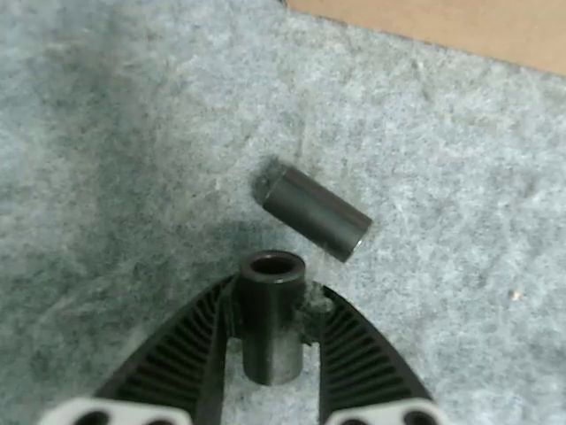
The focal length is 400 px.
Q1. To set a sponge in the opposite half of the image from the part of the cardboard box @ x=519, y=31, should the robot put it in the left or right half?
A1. left

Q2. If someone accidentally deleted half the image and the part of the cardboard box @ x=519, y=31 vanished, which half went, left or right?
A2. right

